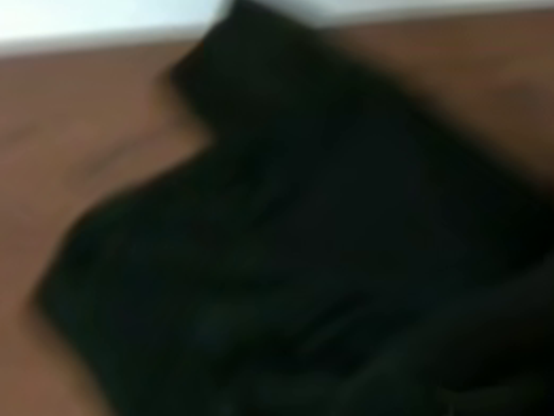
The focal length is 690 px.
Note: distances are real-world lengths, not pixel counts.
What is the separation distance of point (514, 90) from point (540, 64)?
0.093 ft

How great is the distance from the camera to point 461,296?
39.6 cm

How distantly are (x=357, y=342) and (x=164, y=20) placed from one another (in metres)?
0.264

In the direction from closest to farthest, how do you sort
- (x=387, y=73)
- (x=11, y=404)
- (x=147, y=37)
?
(x=11, y=404) < (x=387, y=73) < (x=147, y=37)

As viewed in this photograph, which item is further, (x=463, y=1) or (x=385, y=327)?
(x=463, y=1)

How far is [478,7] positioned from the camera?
486 mm

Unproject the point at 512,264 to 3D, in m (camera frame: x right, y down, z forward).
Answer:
(0.142, 0.034, 0.398)

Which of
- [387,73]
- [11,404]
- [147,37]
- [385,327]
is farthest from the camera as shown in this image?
[147,37]

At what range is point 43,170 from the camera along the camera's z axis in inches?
19.42

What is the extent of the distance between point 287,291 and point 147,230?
10.1cm

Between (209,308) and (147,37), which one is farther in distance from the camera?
(147,37)

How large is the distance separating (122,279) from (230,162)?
0.100 metres

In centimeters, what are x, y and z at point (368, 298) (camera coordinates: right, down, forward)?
(5.6, 5.4, 41.0)

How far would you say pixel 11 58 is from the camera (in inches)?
20.90

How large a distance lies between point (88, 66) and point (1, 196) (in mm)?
108

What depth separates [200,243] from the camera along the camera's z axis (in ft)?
1.472

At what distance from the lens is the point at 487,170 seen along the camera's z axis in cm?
43.0

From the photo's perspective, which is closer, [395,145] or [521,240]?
[521,240]

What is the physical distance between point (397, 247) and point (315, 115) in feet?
0.352

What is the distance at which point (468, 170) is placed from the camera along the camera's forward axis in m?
0.430

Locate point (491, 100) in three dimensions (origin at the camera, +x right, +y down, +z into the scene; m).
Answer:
(0.148, -0.074, 0.460)

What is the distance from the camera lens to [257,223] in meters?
0.446

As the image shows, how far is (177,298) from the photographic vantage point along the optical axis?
1.432ft
